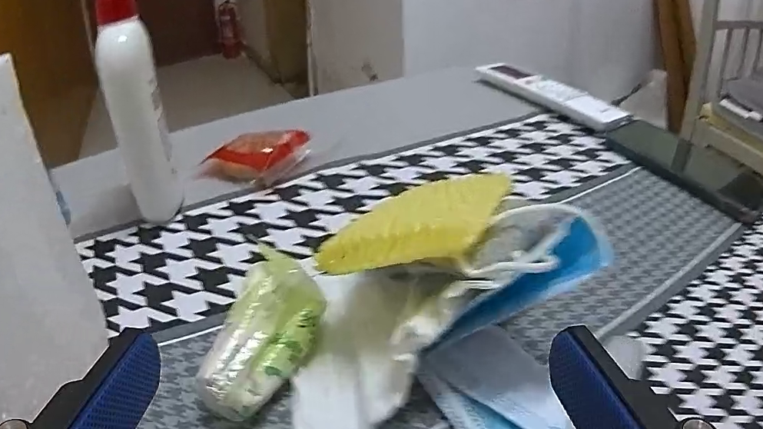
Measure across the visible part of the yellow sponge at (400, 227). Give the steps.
True span ≈ 7.8 cm
Opposite edges: (325, 242), (496, 209)
Span in pixels = √((496 − 325)² + (242 − 209)²) = 174 px
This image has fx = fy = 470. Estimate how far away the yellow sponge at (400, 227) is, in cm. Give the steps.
Distance = focal length × true span ÷ span in pixels = 470 × 7.8 ÷ 174 = 21.1 cm
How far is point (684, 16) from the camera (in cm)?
173.7
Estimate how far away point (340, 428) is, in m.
0.18
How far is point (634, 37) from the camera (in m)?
1.80
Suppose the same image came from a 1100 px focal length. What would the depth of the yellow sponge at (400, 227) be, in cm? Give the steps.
Distance = focal length × true span ÷ span in pixels = 1100 × 7.8 ÷ 174 = 49.3 cm
